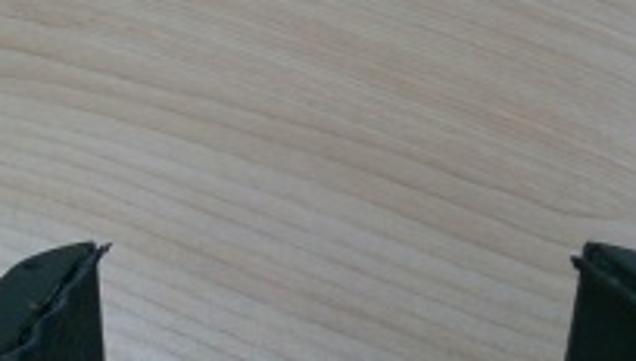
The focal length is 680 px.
I want the one farther from the camera, the surface at (32, 66) or the surface at (151, 353). Answer in a sentence.
=> From the camera's viewpoint, the farther of the surface at (32, 66) and the surface at (151, 353) is the surface at (32, 66).
